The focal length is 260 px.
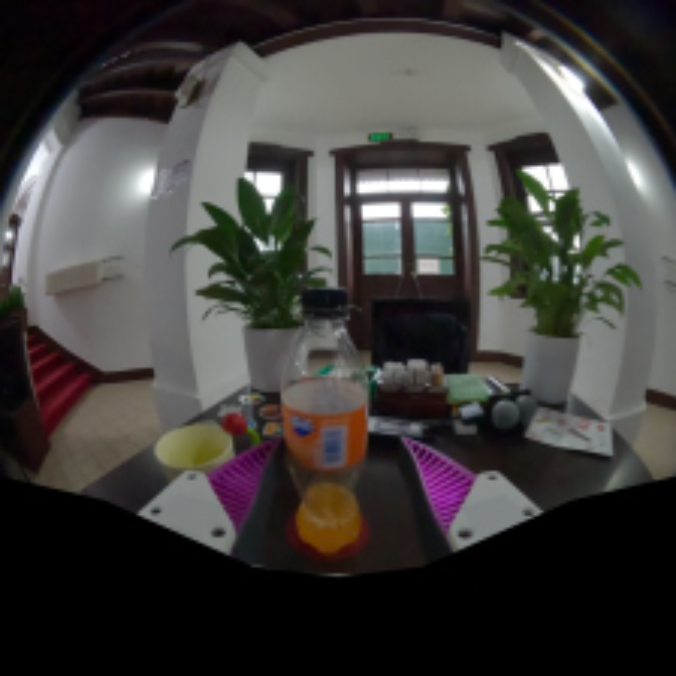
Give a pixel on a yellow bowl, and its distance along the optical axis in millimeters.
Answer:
(194, 448), 267 millimeters

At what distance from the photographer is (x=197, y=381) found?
3.841 feet

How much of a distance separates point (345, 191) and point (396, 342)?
2829 millimetres

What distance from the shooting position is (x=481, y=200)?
261.0cm

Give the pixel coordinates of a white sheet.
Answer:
(565, 430)

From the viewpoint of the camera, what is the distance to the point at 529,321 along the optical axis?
2720mm

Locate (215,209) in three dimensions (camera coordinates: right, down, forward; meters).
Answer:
(-0.323, -0.330, 0.574)

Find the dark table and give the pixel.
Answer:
(122,478)

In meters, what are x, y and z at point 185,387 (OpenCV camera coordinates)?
(-0.812, 0.270, 1.202)

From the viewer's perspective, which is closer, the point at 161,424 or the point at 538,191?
the point at 538,191

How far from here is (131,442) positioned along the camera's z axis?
1.307 metres

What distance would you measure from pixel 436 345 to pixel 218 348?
108.2 cm

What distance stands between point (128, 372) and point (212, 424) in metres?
3.050

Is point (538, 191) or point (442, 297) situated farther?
point (442, 297)

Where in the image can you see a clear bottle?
(327,408)

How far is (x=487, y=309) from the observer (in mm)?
2914

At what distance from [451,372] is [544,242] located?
621 millimetres

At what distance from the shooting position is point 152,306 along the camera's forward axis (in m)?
1.177

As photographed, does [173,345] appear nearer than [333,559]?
No

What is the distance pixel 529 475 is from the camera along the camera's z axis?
0.839ft

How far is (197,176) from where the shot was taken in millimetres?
1012

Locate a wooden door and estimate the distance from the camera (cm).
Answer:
(399, 227), 333.1 cm
